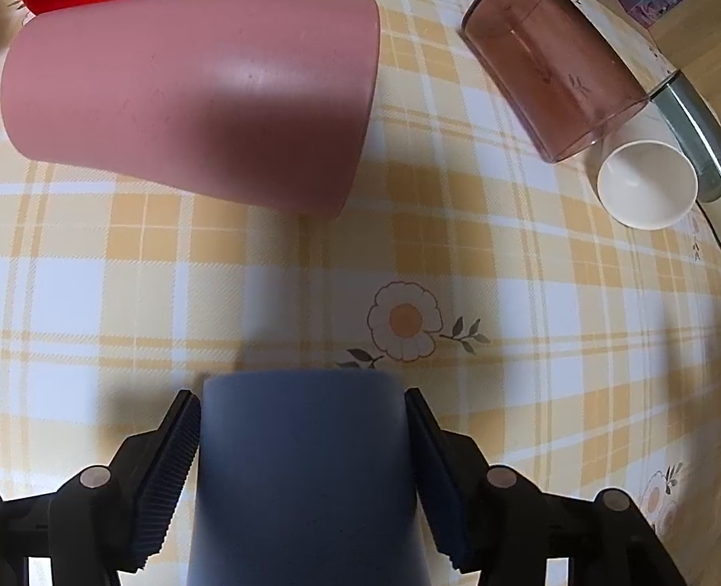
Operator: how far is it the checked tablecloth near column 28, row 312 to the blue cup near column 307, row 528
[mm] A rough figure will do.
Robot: about 111 millimetres
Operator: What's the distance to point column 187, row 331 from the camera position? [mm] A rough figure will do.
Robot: about 125 millimetres
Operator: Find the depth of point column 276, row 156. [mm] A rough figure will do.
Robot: about 95 millimetres
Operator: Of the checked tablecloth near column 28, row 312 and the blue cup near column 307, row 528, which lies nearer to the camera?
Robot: the blue cup
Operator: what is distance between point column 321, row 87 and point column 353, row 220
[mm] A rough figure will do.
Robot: about 72 millimetres
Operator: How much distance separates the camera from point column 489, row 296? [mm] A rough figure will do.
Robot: about 171 millimetres
